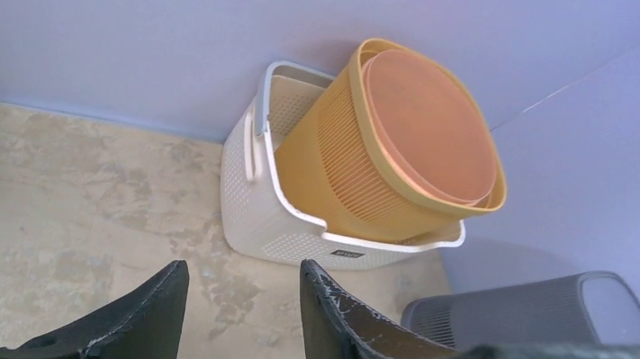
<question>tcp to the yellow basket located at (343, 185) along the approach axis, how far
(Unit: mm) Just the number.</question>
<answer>260</answer>
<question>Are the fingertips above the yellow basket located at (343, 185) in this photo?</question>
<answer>no</answer>
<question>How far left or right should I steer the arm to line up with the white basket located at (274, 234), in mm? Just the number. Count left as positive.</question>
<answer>-21</answer>
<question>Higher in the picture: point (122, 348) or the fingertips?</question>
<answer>the fingertips</answer>
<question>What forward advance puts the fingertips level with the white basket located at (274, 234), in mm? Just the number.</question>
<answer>248</answer>
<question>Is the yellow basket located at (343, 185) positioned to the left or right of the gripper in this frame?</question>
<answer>right</answer>
